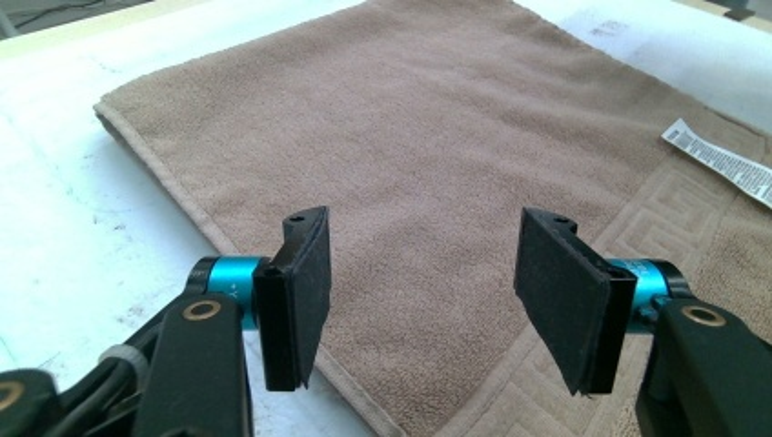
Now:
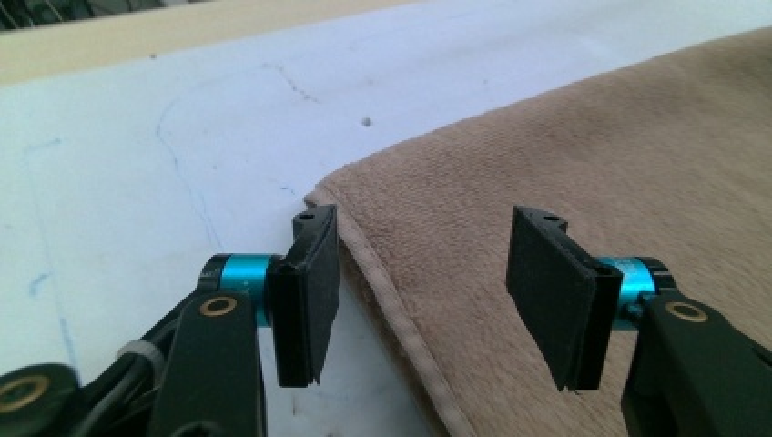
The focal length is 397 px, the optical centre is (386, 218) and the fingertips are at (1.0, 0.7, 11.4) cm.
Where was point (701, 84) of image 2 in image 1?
[396, 13]
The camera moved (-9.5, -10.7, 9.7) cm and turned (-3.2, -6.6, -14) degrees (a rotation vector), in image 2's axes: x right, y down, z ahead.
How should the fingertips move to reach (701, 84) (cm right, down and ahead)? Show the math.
Match in image 1: (396, 13)
Lens distortion: small
Without the rotation = (396, 13) rotated by (3.2, 6.6, 14) degrees = (497, -5)
Shift in x = 497 - 701 = -204 px
Pixels from centre = 497 - 386 = 111 px
Depth = (focal length * move right - pixels from centre * move ahead) / shift = (397 * (-9.5) - 111 * 9.7) / (-204) = (-3771.5 - 1076.7) / (-204) = -4848.2 / (-204) = 23.8 cm
Right of the camera: about 19.2 cm
Down from the camera: about -8.1 cm
Offset = (right, down, depth) - fingertips = (19.2, -8.1, 23.8) - (1.0, 0.7, 11.4) = (18.2, -8.8, 12.4) cm
Would closing now pinch that exact spot? no
